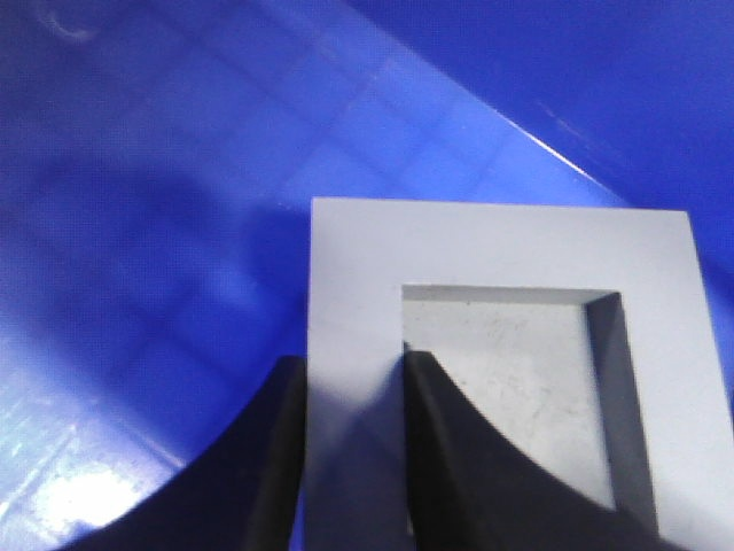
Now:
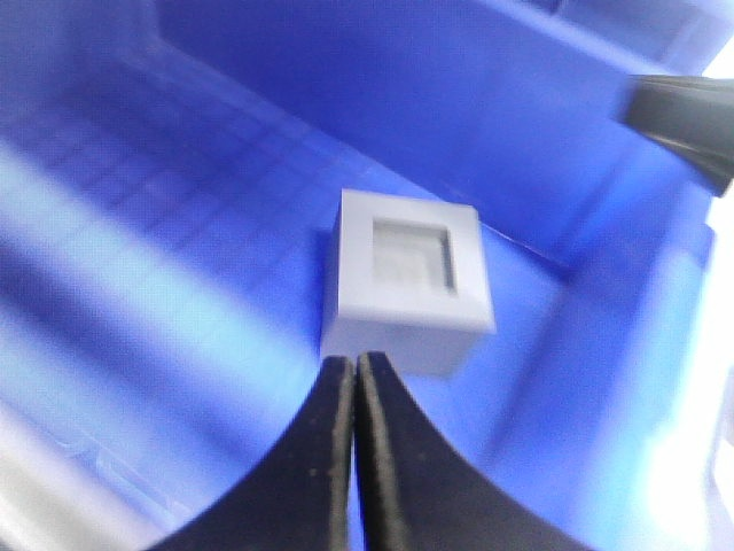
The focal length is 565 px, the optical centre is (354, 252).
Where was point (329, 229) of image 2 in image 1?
[302, 205]
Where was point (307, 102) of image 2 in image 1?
out of view
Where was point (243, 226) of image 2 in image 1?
[122, 201]
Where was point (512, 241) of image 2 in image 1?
hidden
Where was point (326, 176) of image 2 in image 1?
[300, 80]
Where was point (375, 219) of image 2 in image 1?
[407, 285]
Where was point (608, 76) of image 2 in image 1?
out of view
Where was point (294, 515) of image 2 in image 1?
on the gripper
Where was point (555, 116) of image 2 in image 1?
out of view
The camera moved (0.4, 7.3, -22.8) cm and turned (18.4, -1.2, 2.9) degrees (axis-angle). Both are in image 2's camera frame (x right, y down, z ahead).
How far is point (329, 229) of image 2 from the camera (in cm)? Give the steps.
Match in image 1: (302, 205)
Lens distortion: small
Without the rotation = (302, 205) rotated by (-18.4, 1.2, -2.9) degrees = (315, 392)
Shift in y = 392 - 229 = 163 px
Pixels from centre = 392 - 252 = 140 px
Depth = (focal length * move down - pixels from centre * move ahead) / shift = (565 * 7.3 - 140 * (-22.8)) / 163 = (4124.5 - (-3192)) / 163 = 7316.5 / 163 = 44.9 cm
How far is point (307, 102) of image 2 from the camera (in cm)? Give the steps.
Match in image 1: out of view, so can't triangulate
Depth ~ 50.8 cm
